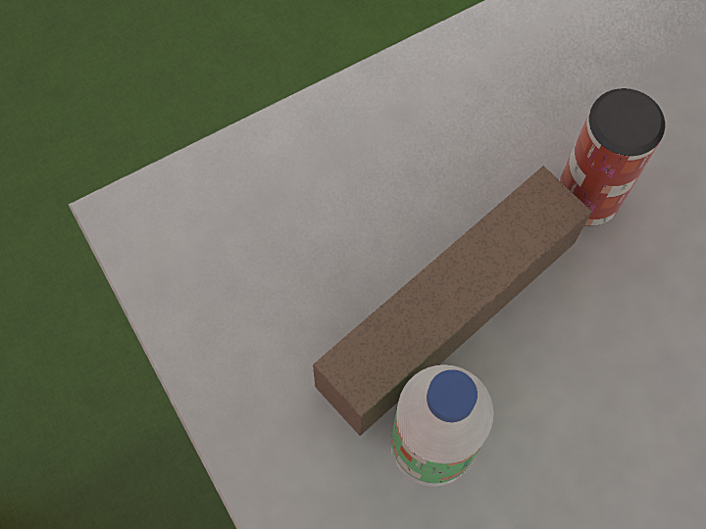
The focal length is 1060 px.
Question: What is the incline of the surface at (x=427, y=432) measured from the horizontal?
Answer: 60 degrees.

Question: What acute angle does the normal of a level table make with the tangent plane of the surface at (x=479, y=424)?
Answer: 30 degrees.

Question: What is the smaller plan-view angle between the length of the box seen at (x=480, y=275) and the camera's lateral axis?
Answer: 42 degrees.

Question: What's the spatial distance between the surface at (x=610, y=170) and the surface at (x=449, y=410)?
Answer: 0.232 meters.

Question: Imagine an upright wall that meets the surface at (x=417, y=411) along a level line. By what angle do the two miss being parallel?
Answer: 30 degrees.

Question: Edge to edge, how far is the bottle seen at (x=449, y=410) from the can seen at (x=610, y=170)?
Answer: 0.183 meters.

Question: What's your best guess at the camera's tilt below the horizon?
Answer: 69 degrees.

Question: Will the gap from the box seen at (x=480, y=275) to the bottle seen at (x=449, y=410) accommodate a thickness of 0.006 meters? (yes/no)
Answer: Yes.

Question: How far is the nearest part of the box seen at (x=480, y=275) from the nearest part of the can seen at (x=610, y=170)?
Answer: 0.010 meters.

